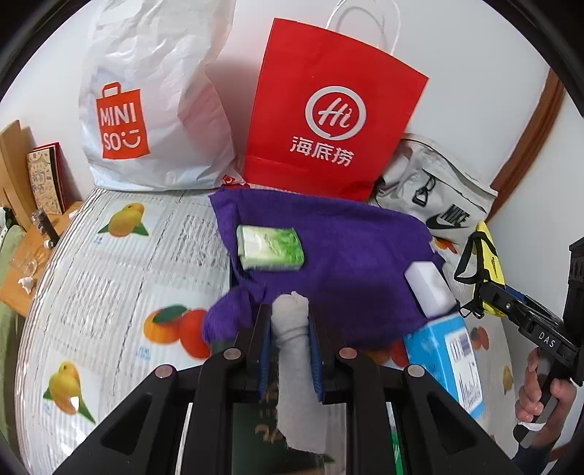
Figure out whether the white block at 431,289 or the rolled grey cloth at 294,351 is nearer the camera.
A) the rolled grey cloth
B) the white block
A
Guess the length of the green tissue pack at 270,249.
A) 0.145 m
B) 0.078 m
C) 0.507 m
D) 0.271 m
B
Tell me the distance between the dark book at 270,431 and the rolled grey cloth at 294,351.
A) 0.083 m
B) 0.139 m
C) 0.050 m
A
